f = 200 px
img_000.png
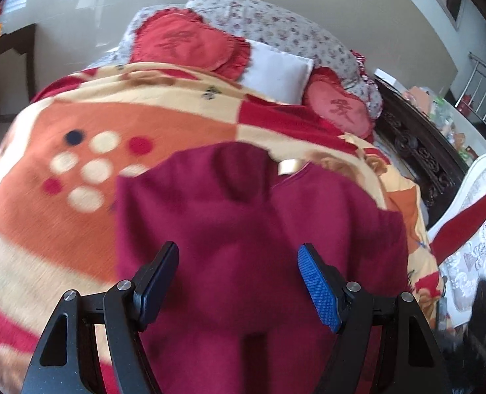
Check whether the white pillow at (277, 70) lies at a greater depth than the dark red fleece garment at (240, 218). yes
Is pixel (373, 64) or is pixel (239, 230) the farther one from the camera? pixel (373, 64)
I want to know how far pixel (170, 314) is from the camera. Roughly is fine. 6 inches
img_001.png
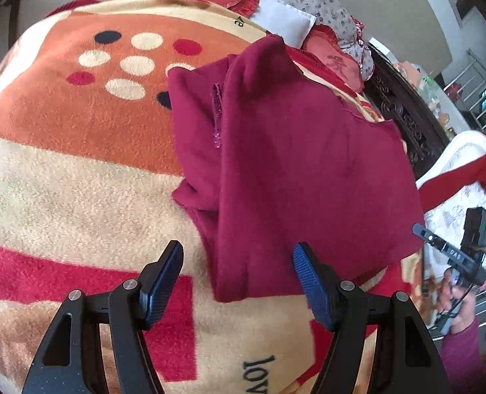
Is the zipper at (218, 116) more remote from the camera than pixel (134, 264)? yes
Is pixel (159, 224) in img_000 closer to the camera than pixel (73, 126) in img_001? no
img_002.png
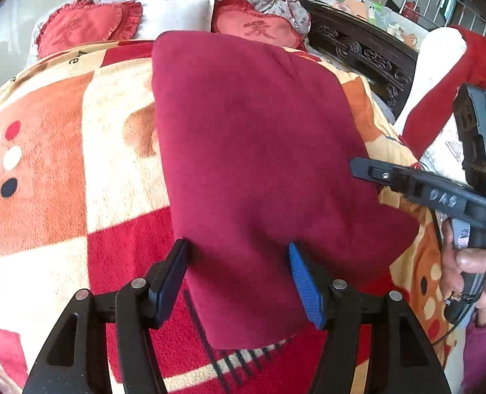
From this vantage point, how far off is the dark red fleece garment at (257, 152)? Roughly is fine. 5 inches
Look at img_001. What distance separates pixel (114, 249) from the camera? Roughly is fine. 4 inches
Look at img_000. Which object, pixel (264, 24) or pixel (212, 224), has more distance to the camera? pixel (264, 24)
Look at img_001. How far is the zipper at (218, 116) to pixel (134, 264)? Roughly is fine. 5 inches
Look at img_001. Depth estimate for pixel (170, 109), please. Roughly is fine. 7 inches
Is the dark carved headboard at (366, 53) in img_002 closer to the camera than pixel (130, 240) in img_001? no
